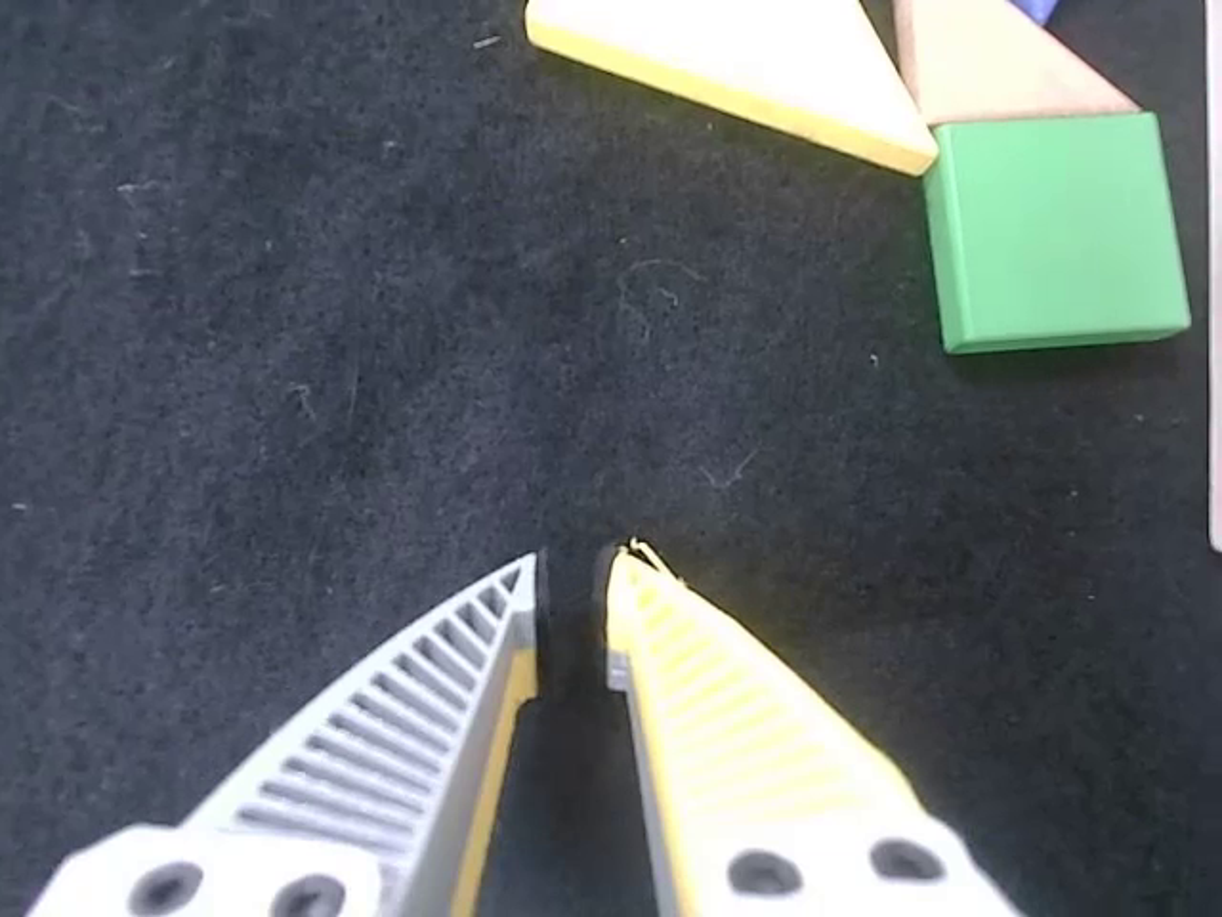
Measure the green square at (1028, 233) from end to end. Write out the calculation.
Actual size ≈ 3.6 cm
Opposite edges: (932, 240), (1172, 223)
Apparent size = √((1172 - 932)² + (240 - 223)²) = 241 px
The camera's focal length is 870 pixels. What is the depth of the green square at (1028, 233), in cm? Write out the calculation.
Distance from the camera = focal length · actual size / apparent size = 870 · 3.6 / 241 = 13.0 cm
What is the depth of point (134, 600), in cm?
13.7
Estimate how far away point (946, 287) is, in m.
0.138
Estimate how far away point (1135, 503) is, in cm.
13.8
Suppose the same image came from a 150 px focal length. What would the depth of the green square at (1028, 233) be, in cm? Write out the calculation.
Distance from the camera = focal length · actual size / apparent size = 150 · 3.6 / 241 = 2.2 cm
